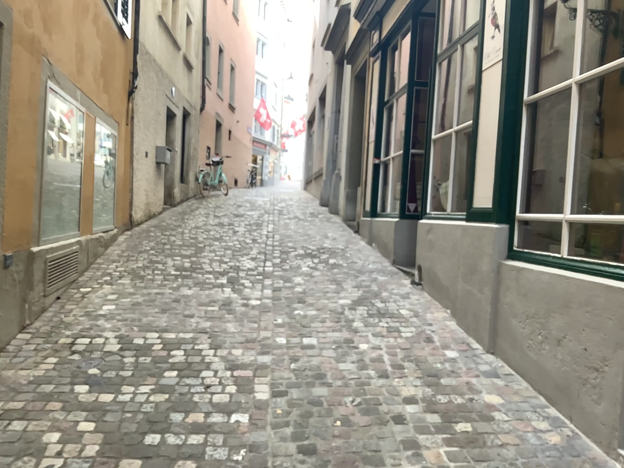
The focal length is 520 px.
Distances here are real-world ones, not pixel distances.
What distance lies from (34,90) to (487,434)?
11.4ft

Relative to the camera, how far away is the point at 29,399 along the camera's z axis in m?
2.66

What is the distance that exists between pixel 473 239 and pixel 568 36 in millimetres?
1426

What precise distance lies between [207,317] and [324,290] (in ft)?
4.19

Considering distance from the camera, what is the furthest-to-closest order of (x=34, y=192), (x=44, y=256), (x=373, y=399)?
(x=44, y=256), (x=34, y=192), (x=373, y=399)

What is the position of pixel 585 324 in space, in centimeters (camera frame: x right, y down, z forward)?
(133, 43, 251)

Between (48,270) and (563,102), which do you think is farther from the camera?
(48,270)

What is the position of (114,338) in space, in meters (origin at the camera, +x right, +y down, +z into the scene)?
(-1.29, 0.70, 3.53)

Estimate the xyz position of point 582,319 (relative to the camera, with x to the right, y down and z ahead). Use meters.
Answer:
(1.33, 0.41, 2.53)

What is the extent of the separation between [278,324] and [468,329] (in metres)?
1.39

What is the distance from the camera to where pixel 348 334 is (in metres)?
3.76

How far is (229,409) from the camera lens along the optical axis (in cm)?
263

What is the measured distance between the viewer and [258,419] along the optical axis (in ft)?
8.36

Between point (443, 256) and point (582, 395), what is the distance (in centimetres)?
207

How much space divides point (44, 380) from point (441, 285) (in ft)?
10.2

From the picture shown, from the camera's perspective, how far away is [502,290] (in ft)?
11.0

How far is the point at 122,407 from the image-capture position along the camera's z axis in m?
2.62

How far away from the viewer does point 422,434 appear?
2.45 metres

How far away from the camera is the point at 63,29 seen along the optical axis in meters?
4.22

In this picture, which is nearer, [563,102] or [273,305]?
[563,102]

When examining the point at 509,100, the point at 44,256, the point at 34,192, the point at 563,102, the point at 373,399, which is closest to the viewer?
the point at 373,399

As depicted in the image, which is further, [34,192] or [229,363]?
[34,192]

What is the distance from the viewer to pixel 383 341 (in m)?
3.63
